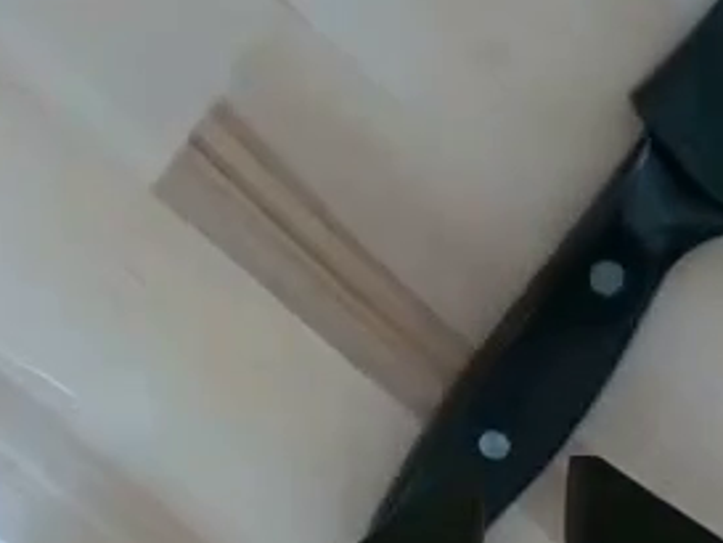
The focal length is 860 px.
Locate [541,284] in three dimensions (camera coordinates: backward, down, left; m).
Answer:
(-0.155, 0.002, -0.033)

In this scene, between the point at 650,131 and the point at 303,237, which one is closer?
the point at 650,131

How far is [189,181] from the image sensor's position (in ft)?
0.548

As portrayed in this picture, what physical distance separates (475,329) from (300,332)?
0.113ft

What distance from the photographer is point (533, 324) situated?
0.484 ft

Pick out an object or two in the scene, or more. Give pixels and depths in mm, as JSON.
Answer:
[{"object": "black knife", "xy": [655, 258], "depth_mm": 143}]

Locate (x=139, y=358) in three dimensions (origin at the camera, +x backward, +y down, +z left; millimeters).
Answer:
(-180, 18, 45)

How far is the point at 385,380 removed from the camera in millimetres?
171

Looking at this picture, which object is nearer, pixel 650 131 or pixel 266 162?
pixel 650 131

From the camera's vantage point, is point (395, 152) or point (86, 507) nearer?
point (395, 152)

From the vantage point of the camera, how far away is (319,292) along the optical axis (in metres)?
0.168

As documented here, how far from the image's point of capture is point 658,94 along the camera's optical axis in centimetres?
13.8

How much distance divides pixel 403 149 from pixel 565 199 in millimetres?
31

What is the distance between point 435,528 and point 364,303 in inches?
3.53

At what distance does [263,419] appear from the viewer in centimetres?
17.8

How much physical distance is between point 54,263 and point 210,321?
3.3 cm

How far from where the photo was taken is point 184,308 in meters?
0.175

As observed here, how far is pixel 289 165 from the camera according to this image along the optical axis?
0.533 feet
